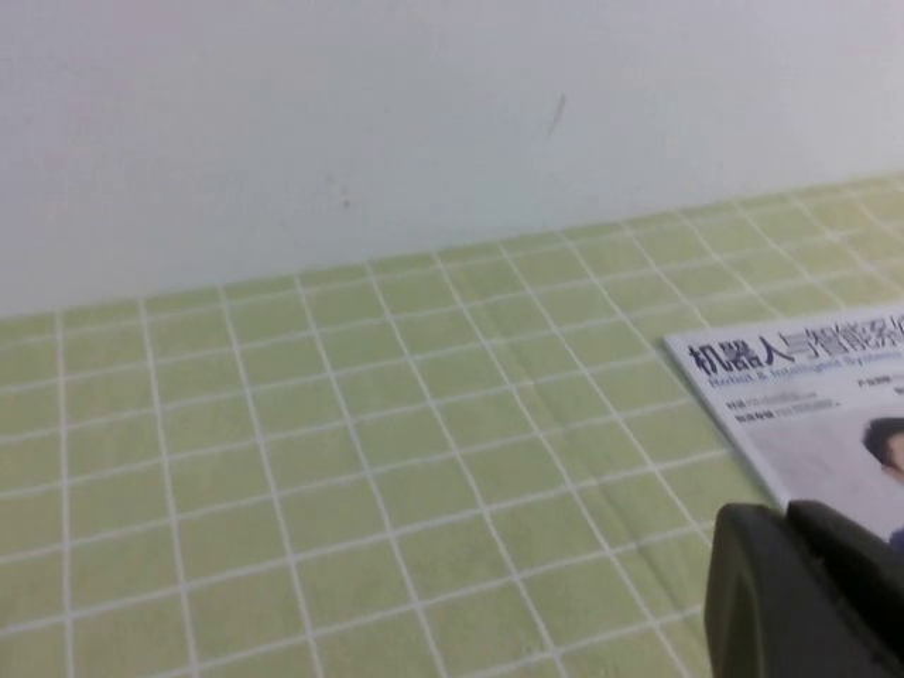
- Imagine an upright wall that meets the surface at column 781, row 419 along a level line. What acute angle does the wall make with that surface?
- 89 degrees
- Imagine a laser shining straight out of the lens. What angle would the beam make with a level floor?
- 39 degrees
